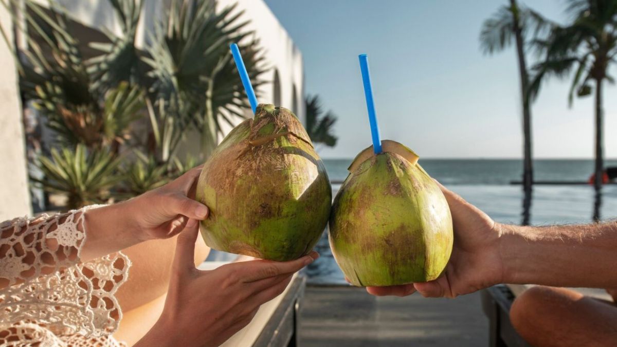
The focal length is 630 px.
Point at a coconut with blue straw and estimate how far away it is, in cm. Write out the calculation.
Pixel: (388, 214)
Edge pixels: (364, 54), (400, 284)
Apparent size = √((400 - 364)² + (284 - 54)²) = 233 px
Real size ≈ 27.6 cm
Depth = focal length × real size / apparent size = 630 × 27.6 / 233 = 74.6 cm
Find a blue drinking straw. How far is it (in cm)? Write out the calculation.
Pixel: (370, 104)
Edge pixels: (363, 54), (377, 153)
Apparent size = √((377 - 363)² + (153 - 54)²) = 100 px
Real size ≈ 12.7 cm
Depth = focal length × real size / apparent size = 630 × 12.7 / 100 = 80.0 cm
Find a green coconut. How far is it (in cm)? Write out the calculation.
Pixel: (265, 189)
Edge pixels: (259, 257), (272, 105)
Apparent size = √((272 - 259)² + (257 - 105)²) = 153 px
Real size ≈ 18.0 cm
Depth = focal length × real size / apparent size = 630 × 18.0 / 153 = 74.1 cm
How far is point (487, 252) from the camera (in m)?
0.951
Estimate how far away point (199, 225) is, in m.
0.796
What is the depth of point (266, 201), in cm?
71.8
